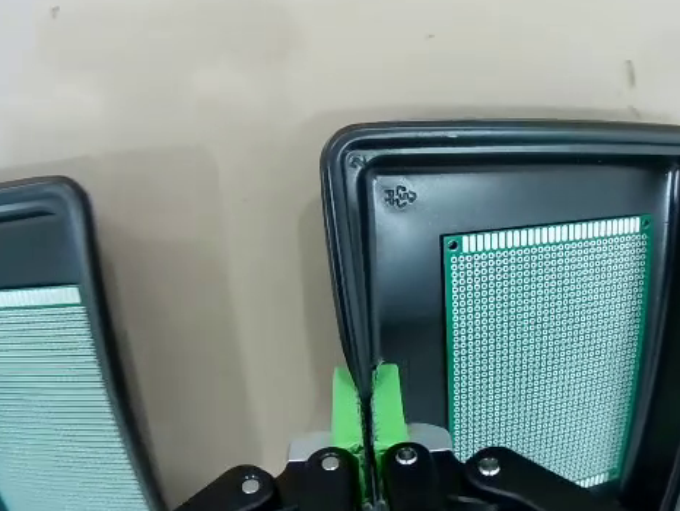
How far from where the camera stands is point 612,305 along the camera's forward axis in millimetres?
162

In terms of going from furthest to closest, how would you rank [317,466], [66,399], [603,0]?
[66,399] → [603,0] → [317,466]

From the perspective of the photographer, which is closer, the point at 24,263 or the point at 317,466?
the point at 317,466

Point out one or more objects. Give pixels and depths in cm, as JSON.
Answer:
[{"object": "board", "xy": [546, 340], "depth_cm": 16.4}, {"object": "tray", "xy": [543, 139], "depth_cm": 13.3}]

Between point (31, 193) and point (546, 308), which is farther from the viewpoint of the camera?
point (546, 308)

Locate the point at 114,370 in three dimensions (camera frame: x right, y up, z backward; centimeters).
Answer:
(-6.2, -3.1, -13.3)

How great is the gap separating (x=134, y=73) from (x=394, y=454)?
0.127 m

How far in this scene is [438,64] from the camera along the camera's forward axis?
5.87 inches

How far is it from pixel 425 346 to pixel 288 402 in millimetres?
51

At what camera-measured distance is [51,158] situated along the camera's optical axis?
0.147m

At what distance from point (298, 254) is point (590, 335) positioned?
10.2 centimetres

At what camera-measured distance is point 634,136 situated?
0.132 metres

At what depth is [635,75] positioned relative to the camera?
6.02 inches

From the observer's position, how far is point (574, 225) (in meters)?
0.155

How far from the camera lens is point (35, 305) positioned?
157 mm

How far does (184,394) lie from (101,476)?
55mm

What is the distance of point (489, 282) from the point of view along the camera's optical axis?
0.515ft

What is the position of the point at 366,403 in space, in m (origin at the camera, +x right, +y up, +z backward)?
(0.007, -0.039, -0.135)
